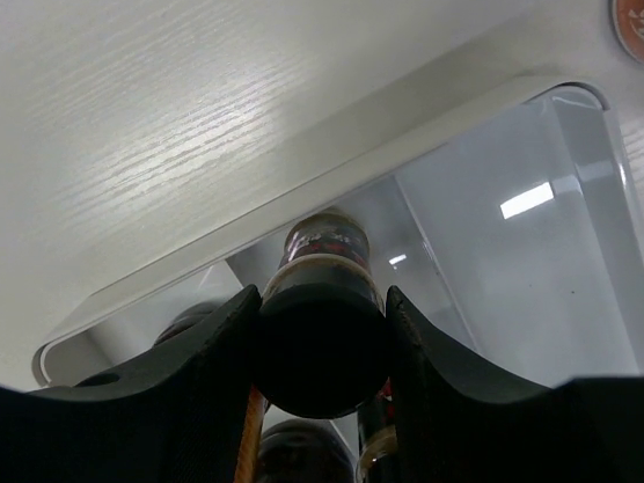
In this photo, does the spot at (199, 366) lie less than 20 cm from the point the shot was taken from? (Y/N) Y
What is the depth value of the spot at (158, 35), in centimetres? 19.5 cm
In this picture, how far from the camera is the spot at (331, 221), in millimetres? 191 mm
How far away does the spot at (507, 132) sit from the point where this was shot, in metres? 0.204 m
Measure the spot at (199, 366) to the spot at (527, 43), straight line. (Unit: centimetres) 19.1 cm
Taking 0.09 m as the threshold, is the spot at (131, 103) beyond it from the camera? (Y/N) Y
